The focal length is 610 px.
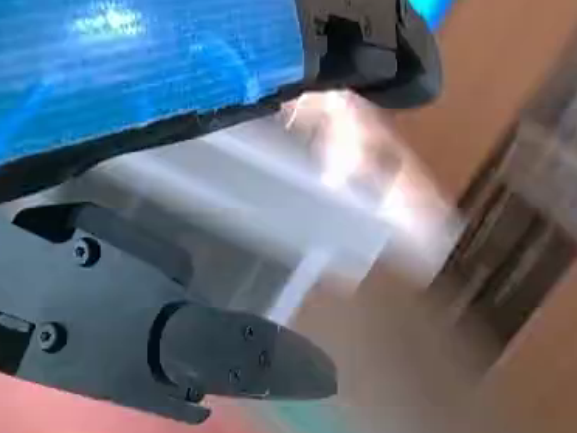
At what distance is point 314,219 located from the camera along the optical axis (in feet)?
3.186

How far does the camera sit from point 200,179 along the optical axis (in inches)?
36.21

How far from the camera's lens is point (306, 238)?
3.242 ft

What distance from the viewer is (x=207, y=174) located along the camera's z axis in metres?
0.916

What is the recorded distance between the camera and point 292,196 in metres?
0.948

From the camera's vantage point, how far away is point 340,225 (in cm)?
98.0

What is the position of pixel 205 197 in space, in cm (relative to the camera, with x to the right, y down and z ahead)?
(-12.4, -2.7, 93.3)

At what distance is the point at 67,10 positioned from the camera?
0.195 feet

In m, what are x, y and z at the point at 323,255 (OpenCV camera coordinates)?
(0.059, 0.065, 1.006)

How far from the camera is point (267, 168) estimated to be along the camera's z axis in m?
0.923

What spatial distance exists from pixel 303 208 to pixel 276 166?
0.271ft

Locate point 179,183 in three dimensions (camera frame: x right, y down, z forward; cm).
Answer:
(-16.1, -4.7, 91.9)

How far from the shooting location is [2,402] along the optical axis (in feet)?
0.782
